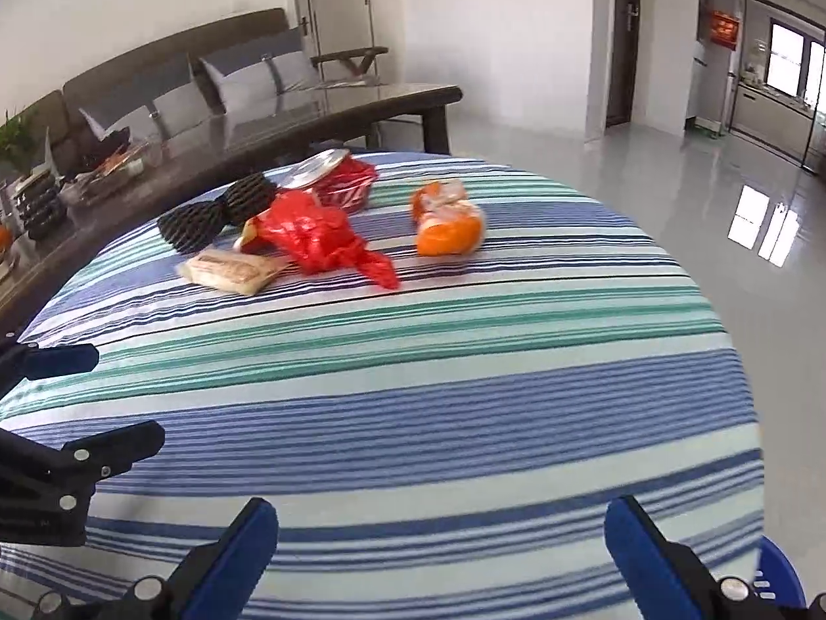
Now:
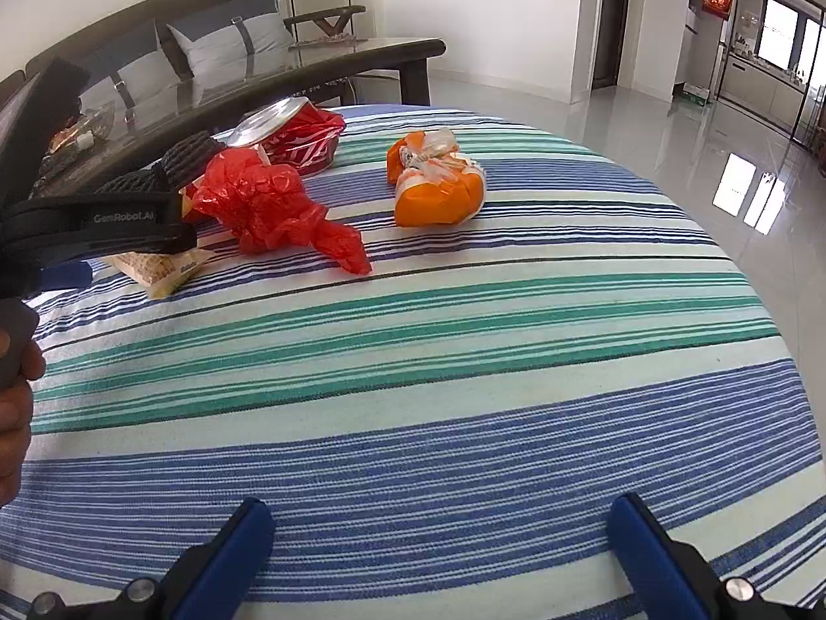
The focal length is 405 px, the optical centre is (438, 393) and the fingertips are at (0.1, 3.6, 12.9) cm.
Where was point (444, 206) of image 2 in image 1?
[454, 242]
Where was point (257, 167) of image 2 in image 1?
[314, 207]
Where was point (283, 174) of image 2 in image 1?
[335, 214]
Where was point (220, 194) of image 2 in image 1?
[286, 226]
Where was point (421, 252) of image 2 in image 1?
[437, 275]
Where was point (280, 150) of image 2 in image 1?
[324, 192]
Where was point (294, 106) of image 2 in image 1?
[337, 158]
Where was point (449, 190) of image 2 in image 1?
[457, 230]
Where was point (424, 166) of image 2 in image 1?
[439, 211]
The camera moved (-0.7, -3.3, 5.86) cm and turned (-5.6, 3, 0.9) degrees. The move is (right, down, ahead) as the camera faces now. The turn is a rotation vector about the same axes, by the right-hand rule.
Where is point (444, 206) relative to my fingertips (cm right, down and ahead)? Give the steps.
Match in image 1: (454, 242)
Lens distortion: small
Without the rotation = (454, 242) rotated by (5.6, -3, -0.9) degrees = (430, 195)
Parallax in x = 430 - 444 = -14 px
Pixels from centre = 430 - 438 = -8 px
Depth = (focal length * move right - pixels from centre * move ahead) / parallax = (405 * (-0.7) - (-8) * 5.86) / (-14) = (-283.5 - (-46.88)) / (-14) = -236.62 / (-14) = 16.9 cm
Right of the camera ≈ 0.3 cm
Down from the camera ≈ -8.4 cm
From the fingertips = (right, down, depth) - fingertips = (0.3, -8.4, 16.9) - (0.1, 3.6, 12.9) = (0.2, -12.0, 4.0) cm
Between the fingers? no
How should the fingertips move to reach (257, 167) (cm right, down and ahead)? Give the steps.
Match in image 1: (314, 207)
Lens distortion: too large to triangulate
Depth ≈ 16.3 cm
Right of the camera ≈ -9.0 cm
Down from the camera ≈ -11.2 cm
From the fingertips = (right, down, depth) - fingertips = (-9.0, -11.2, 16.3) - (0.1, 3.6, 12.9) = (-9.1, -14.8, 3.4) cm
Between the fingers? no
